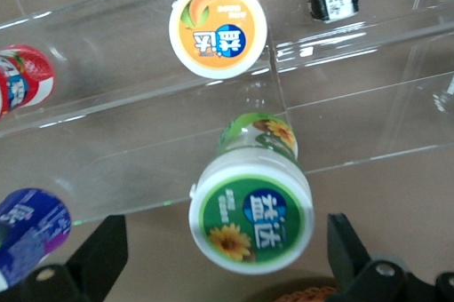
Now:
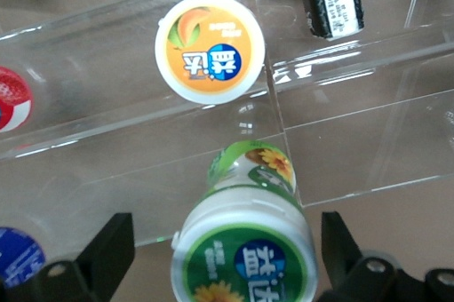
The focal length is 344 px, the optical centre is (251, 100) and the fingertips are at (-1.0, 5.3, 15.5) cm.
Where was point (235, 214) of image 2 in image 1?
[244, 167]
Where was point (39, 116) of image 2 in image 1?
[61, 92]
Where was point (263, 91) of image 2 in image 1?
[265, 68]
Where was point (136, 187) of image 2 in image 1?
[151, 155]
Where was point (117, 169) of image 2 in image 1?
[134, 138]
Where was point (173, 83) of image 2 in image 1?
[185, 59]
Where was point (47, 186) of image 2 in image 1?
[71, 154]
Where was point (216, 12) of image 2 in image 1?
out of view
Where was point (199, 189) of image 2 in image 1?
[208, 158]
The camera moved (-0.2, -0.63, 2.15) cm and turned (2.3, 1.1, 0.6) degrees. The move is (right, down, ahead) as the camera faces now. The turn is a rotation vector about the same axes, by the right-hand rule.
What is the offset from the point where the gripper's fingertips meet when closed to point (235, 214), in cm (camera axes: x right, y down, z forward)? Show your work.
In image 1: (244, 167)
Lens distortion: small
Corrected for the turn = (244, 167) rotated by (-2.3, -1.1, -0.6) degrees = (238, 182)
Disparity in y = 182 - 214 = -32 px
Pixels from centre = 182 - 100 = 82 px
Depth = (focal length * move down - pixels from centre * move ahead) / disparity = (344 * (-0.63) - 82 * 2.15) / (-32) = (-216.72 - 176.3) / (-32) = -393.02 / (-32) = 12.3 cm
Right of the camera = (x - centre x) * depth / focal length = (235 - 251) * 12.3 / 344 = -0.6 cm
Down from the camera = (y - centre y) * depth / focal length = (214 - 100) * 12.3 / 344 = 4.1 cm
Offset = (right, down, depth) - fingertips = (-0.6, 4.1, 12.3) - (-1.0, 5.3, 15.5) = (0.4, -1.2, -3.2) cm
If I closed now, would that point be between the fingertips? maybe
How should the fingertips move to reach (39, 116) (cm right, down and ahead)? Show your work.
In image 1: (61, 92)
Lens distortion: small, but the parallax is too slight for a reliable depth
Depth by eye: about 27.0 cm
Right of the camera: about -16.9 cm
Down from the camera: about 1.3 cm
Offset = (right, down, depth) - fingertips = (-16.9, 1.3, 27.0) - (-1.0, 5.3, 15.5) = (-15.9, -4.0, 11.5) cm
If I closed now, would that point be between the fingertips? no
